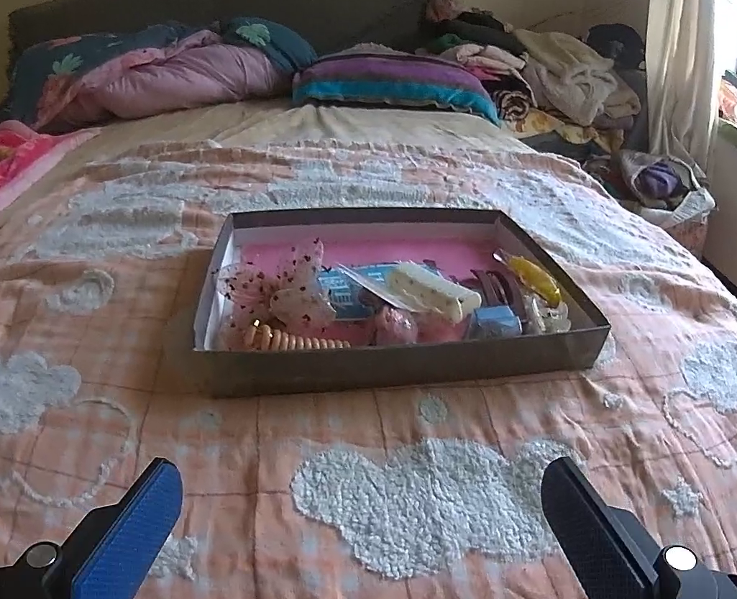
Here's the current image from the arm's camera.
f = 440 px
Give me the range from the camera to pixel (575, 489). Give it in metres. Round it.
~0.09 metres
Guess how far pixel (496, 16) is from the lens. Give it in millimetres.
~1921 millimetres
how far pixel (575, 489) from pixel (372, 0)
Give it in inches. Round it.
~88 inches
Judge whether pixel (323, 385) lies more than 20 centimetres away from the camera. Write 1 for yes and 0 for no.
1
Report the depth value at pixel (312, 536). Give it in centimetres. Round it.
~20 centimetres
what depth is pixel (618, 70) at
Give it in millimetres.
~1629 millimetres
